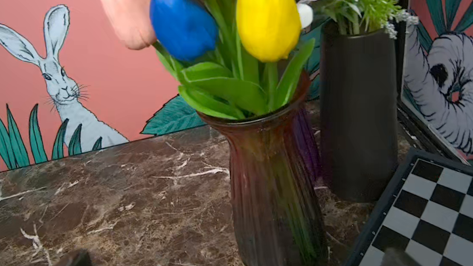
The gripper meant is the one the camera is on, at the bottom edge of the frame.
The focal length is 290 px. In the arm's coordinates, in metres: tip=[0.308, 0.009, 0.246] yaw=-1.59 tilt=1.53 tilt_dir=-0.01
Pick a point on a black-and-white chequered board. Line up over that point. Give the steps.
Black-and-white chequered board: at (449, 235)
Spot straight below the gripper: below the image
Error right in the image ≈ 0.177 m
Error up in the image ≈ 0.131 m
Image right, in the arm's axes = (cos(yaw), sin(yaw)) = (cos(-1.59), sin(-1.59)) = (-0.019, -1.000)
Image up, in the arm's axes = (-sin(yaw), cos(yaw)) = (1.000, -0.019)
Move = error right * image right + error up * image up = 0.177 * (-0.019, -1.000) + 0.131 * (1.000, -0.019) = (0.128, -0.179) m
Goal = tip + move = (0.308, 0.009) + (0.128, -0.179) = (0.436, -0.170) m
Length of the move = sqrt(0.128^2 + (-0.179)^2) = 0.220 m
Lined up before moving (within 0.02 m)? 0.220 >= 0.02, so no
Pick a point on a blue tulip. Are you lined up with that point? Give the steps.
Blue tulip: at (183, 21)
Spot straight below the gripper: below the image
Error right in the image ≈ -0.021 m
Error up in the image ≈ 0.103 m
Image right, in the arm's axes = (cos(yaw), sin(yaw)) = (cos(-1.59), sin(-1.59)) = (-0.019, -1.000)
Image up, in the arm's axes = (-sin(yaw), cos(yaw)) = (1.000, -0.019)
Move = error right * image right + error up * image up = -0.021 * (-0.019, -1.000) + 0.103 * (1.000, -0.019) = (0.103, 0.019) m
Goal = tip + move = (0.308, 0.009) + (0.103, 0.019) = (0.411, 0.028) m
Length of the move = sqrt(0.103^2 + 0.019^2) = 0.105 m
Lined up (within 0.02 m)? 0.105 >= 0.02, so no
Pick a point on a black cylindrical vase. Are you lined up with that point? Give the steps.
Black cylindrical vase: at (358, 109)
Spot straight below the gripper: below the image
Error right in the image ≈ 0.116 m
Error up in the image ≈ 0.213 m
Image right, in the arm's axes = (cos(yaw), sin(yaw)) = (cos(-1.59), sin(-1.59)) = (-0.019, -1.000)
Image up, in the arm's axes = (-sin(yaw), cos(yaw)) = (1.000, -0.019)
Move = error right * image right + error up * image up = 0.116 * (-0.019, -1.000) + 0.213 * (1.000, -0.019) = (0.211, -0.120) m
Goal = tip + move = (0.308, 0.009) + (0.211, -0.120) = (0.519, -0.111) m
Length of the move = sqrt(0.211^2 + (-0.120)^2) = 0.243 m
Lined up (within 0.02 m)? 0.243 >= 0.02, so no
